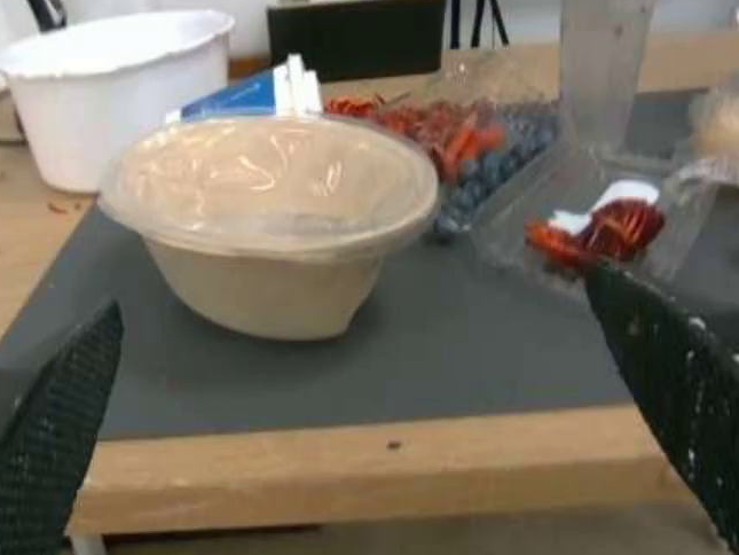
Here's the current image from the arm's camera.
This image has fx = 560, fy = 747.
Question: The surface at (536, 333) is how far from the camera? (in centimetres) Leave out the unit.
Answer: 32.8

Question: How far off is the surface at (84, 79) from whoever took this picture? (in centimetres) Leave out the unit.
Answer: 42.6

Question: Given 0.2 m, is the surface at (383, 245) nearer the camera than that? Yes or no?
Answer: No.

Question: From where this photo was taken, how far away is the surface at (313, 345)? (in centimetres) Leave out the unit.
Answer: 32.0

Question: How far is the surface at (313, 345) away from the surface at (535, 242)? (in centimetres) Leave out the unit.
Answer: 14.9

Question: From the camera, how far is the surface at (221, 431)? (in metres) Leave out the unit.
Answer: 0.270

